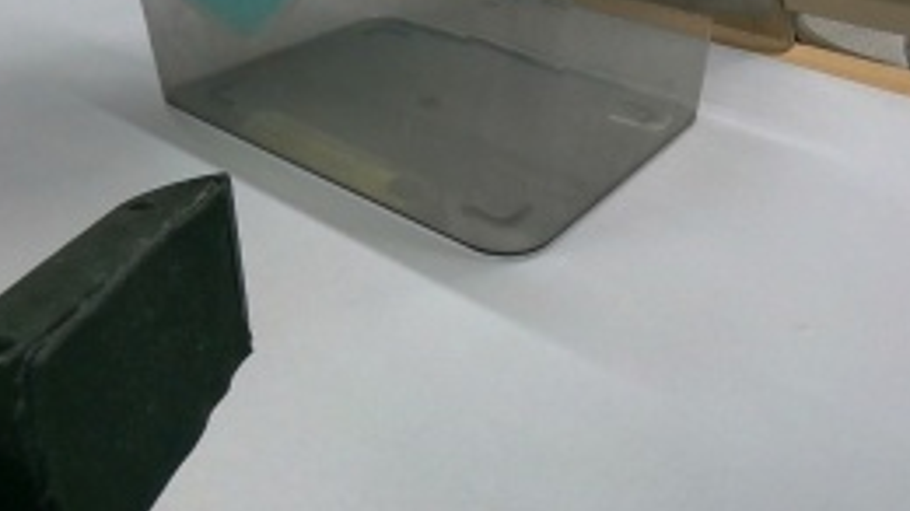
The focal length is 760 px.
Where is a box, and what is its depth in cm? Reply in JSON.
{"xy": [456, 61], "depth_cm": 24.2}
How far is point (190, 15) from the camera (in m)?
0.32
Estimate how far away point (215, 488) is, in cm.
18.7
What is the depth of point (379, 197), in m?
0.29
